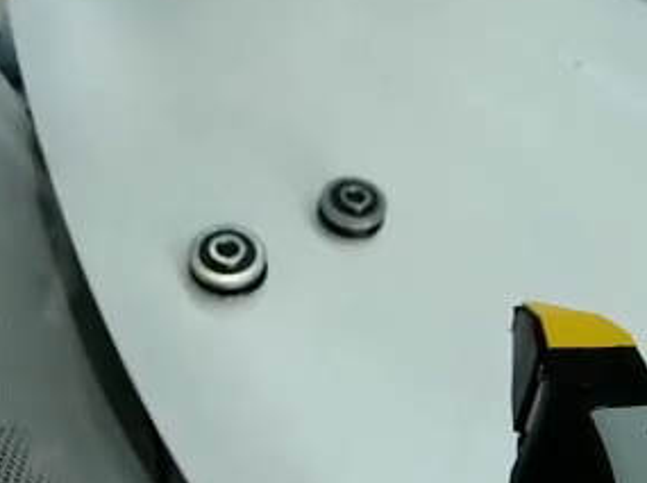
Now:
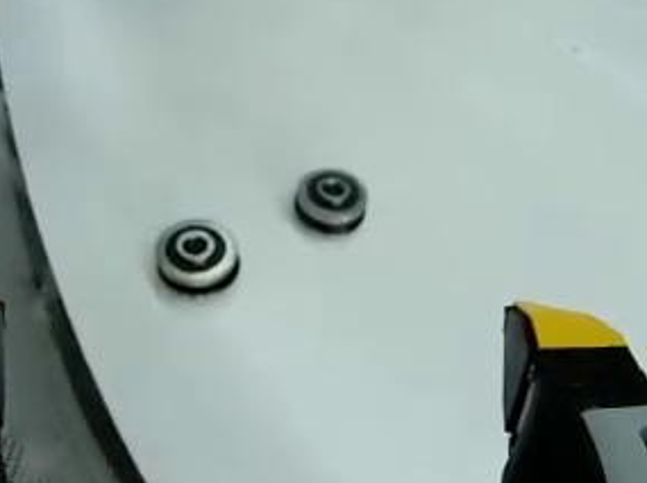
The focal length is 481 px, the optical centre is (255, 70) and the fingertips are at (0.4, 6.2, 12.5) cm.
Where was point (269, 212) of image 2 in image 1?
[293, 217]
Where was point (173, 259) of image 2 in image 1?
[206, 262]
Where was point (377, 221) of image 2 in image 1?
[394, 227]
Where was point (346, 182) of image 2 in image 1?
[366, 190]
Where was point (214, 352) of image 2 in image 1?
[244, 355]
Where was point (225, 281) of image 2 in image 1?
[254, 284]
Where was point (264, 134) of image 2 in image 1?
[284, 141]
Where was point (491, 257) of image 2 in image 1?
[500, 264]
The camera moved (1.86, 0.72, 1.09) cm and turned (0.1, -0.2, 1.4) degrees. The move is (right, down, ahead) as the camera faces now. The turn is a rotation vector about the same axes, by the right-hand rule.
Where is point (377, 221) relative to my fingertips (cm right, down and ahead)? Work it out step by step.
Match in image 1: (394, 227)
Lens distortion: too large to triangulate
Depth by eye ~ 27.8 cm
Right of the camera ~ 7.5 cm
Down from the camera ~ 9.2 cm
From the fingertips = (right, down, depth) - fingertips = (7.5, 9.2, 27.8) - (0.4, 6.2, 12.5) = (7.1, 3.0, 15.3) cm
Between the fingers? no
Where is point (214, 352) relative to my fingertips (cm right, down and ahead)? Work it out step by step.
Match in image 1: (244, 355)
Lens distortion: too large to triangulate
Depth by eye ~ 20.1 cm
Right of the camera ~ -2.0 cm
Down from the camera ~ 13.5 cm
From the fingertips = (right, down, depth) - fingertips = (-2.0, 13.5, 20.1) - (0.4, 6.2, 12.5) = (-2.4, 7.3, 7.6) cm
Between the fingers? no
